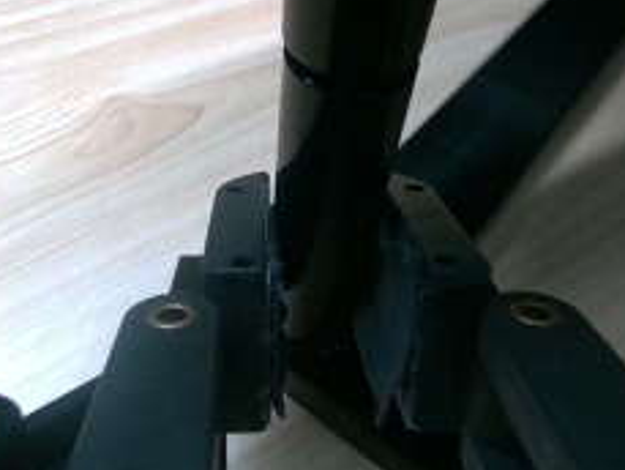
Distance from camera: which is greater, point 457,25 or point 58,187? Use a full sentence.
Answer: Of point 457,25 and point 58,187, the camera is farther from point 457,25.
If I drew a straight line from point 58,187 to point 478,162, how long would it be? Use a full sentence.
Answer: The real-world distance between point 58,187 and point 478,162 is approximately 112mm.
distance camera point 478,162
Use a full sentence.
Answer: From the lens, point 478,162 is about 165mm away.
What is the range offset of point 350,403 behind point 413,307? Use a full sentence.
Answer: Seen from the camera, point 350,403 lies further off than point 413,307 by about 20mm.
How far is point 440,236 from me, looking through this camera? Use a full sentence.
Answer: In camera coordinates, point 440,236 has a depth of 88mm.
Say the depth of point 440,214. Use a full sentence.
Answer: In this image, the depth of point 440,214 is roughly 95mm.
